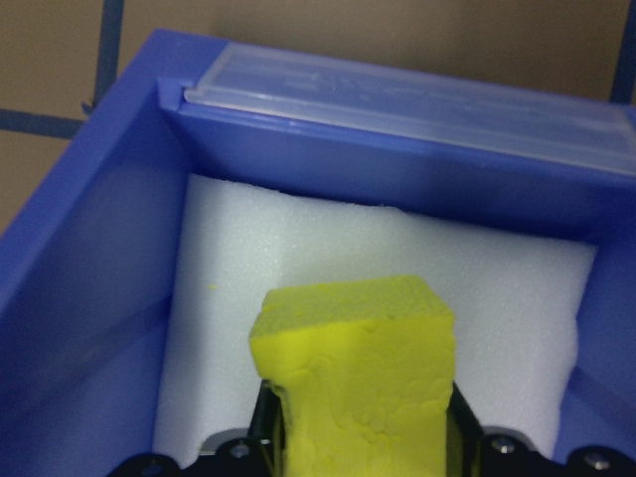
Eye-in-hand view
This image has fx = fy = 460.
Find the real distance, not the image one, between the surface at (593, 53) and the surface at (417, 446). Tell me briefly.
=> Best guess: 19.9 cm.
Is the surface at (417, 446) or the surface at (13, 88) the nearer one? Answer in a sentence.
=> That's the surface at (417, 446).
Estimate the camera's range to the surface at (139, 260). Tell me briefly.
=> 17.2 cm from the camera.
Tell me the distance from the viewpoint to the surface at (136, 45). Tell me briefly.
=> About 22.7 cm.
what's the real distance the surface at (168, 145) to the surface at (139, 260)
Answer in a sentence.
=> I'd say 4.5 cm.
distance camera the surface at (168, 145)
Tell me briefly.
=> Close to 17.7 cm.
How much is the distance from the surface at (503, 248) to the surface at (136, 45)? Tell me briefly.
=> Around 20.0 cm, point to point.
